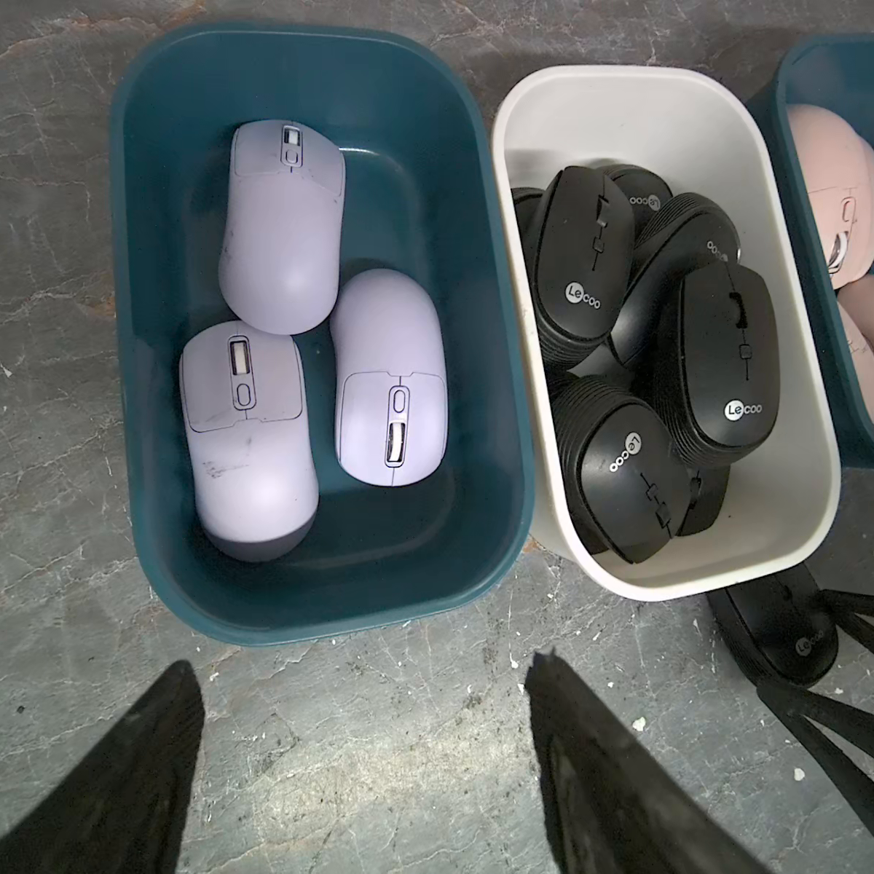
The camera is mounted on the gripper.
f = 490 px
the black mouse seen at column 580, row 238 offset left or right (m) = 0.105 to the right
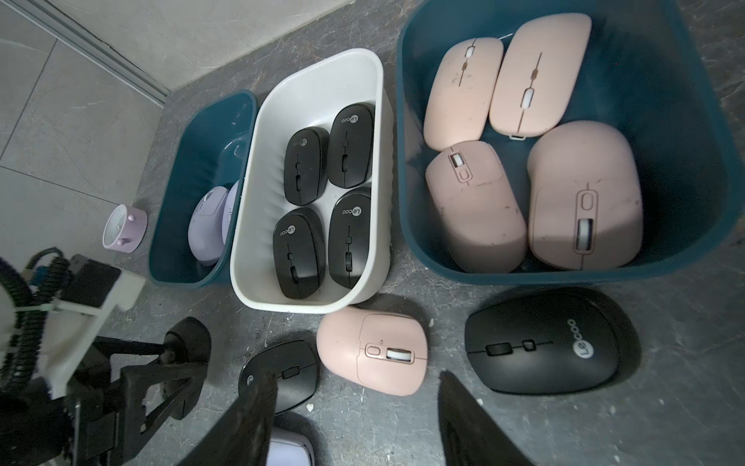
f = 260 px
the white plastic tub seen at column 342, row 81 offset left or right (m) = 0.020 to the left
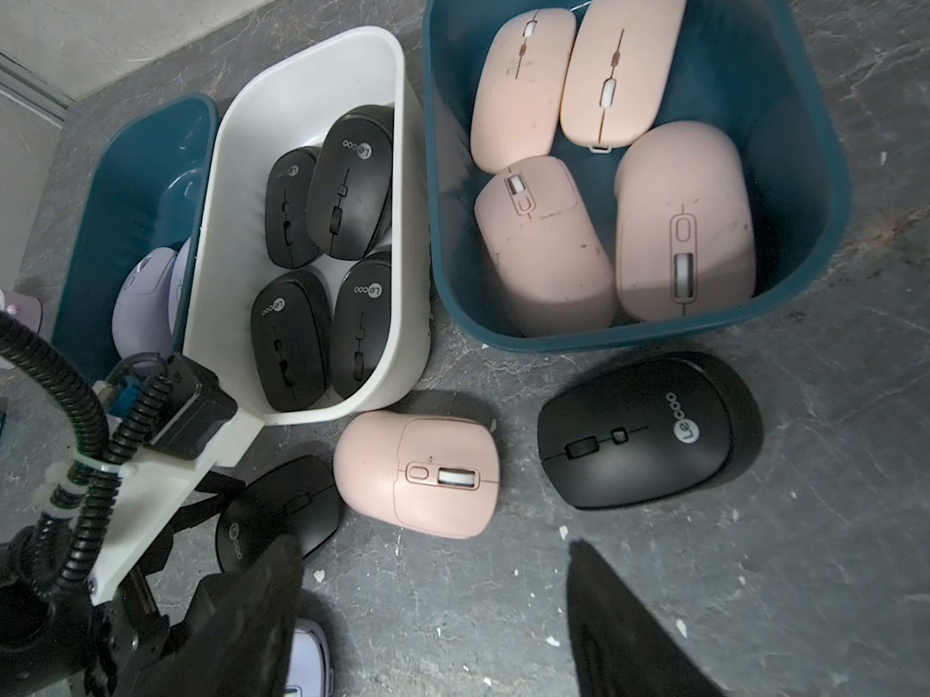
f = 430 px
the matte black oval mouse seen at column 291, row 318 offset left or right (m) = 0.102 to the left
